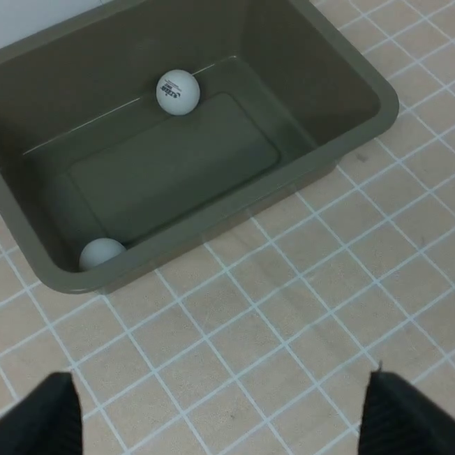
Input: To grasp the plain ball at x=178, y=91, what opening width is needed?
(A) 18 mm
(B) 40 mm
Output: (B) 40 mm
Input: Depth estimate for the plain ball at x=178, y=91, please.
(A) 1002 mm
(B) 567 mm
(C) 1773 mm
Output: (B) 567 mm
